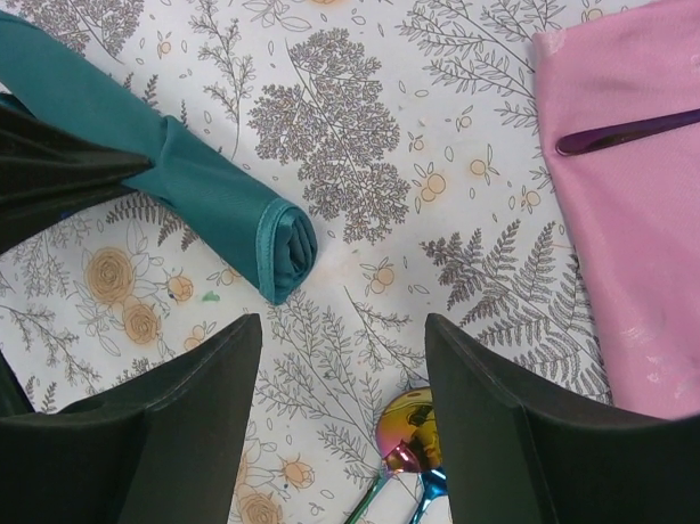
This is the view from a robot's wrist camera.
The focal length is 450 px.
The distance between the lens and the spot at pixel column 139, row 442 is 6cm.
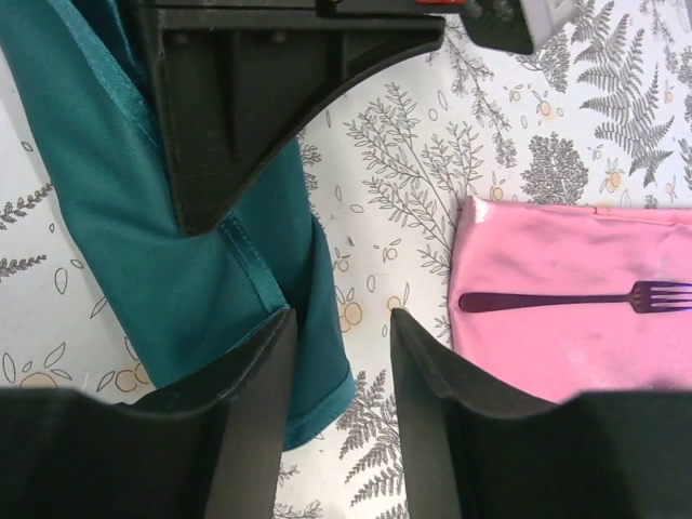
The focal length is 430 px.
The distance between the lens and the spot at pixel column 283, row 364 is 11cm.
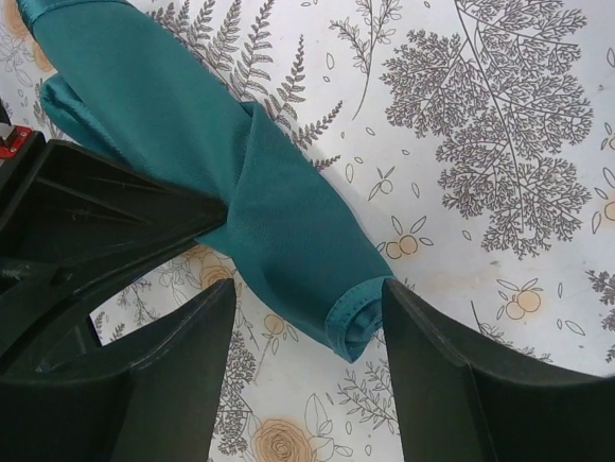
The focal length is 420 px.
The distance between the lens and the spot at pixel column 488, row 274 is 20cm.
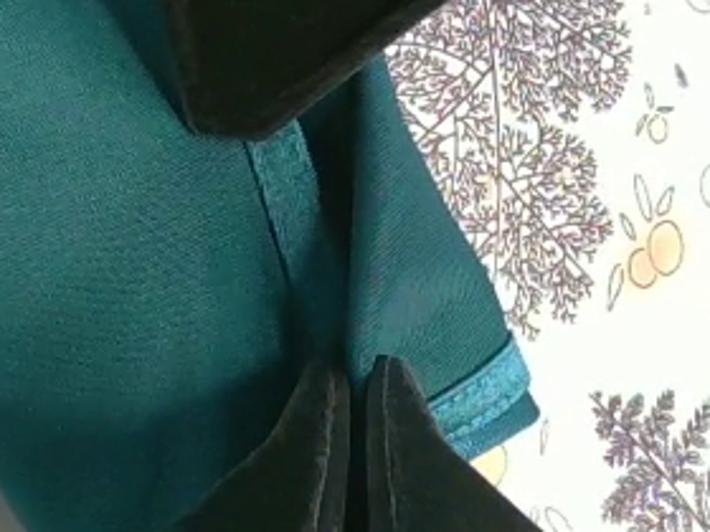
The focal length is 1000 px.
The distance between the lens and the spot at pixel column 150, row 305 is 15cm.
